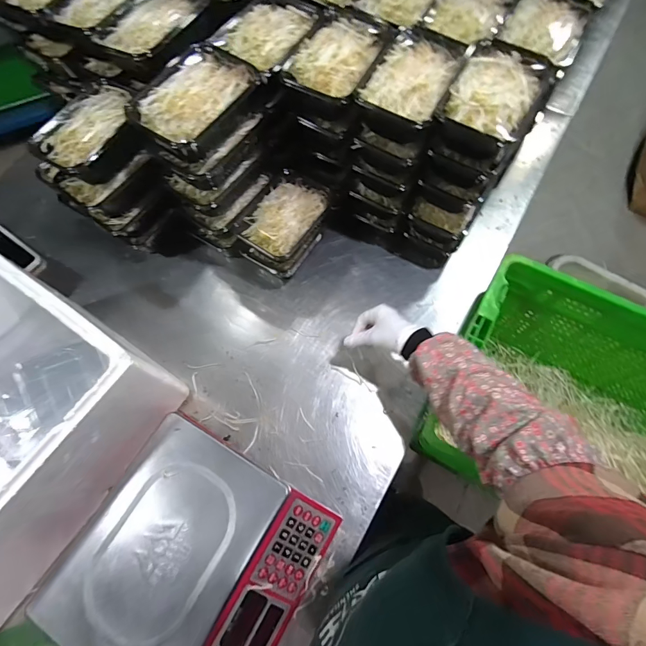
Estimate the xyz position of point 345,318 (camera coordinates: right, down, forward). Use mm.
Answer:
(46, -8, 727)

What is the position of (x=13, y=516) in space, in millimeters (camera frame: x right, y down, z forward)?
(-378, 237, 466)

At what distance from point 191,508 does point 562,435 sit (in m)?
0.480

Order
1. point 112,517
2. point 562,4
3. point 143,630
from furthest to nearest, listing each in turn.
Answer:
point 562,4, point 112,517, point 143,630

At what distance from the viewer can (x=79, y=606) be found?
48.1cm

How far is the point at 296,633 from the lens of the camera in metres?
0.550

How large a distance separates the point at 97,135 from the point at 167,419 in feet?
1.520

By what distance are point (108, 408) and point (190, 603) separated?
274mm

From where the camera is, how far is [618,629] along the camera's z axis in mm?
182

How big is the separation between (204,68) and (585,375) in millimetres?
1014

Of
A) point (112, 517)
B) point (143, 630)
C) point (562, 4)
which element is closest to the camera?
point (143, 630)

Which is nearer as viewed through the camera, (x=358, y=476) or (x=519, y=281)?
(x=358, y=476)

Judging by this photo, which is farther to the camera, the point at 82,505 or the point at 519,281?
the point at 519,281

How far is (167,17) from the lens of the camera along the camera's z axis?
0.607 meters

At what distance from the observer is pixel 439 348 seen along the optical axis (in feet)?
1.685

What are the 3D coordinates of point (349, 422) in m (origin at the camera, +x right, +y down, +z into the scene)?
(0.048, 0.179, 0.659)

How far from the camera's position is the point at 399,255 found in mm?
788

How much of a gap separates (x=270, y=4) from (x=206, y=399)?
2.268 feet

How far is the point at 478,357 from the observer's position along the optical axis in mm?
516

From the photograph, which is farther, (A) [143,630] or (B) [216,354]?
(B) [216,354]

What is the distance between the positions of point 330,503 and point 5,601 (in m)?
0.490

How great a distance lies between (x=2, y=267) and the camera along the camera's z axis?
1.786 feet

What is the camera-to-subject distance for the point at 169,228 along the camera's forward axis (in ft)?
2.545
